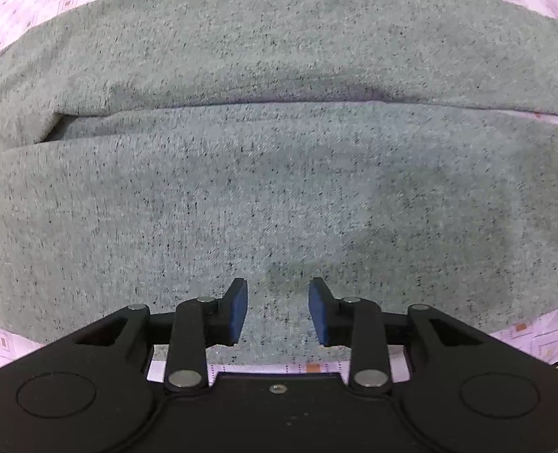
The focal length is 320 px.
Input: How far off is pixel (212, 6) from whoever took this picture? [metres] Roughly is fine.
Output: 0.21m
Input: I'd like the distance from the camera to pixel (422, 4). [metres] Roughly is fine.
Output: 0.20m
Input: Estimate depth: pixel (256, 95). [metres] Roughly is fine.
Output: 0.20m
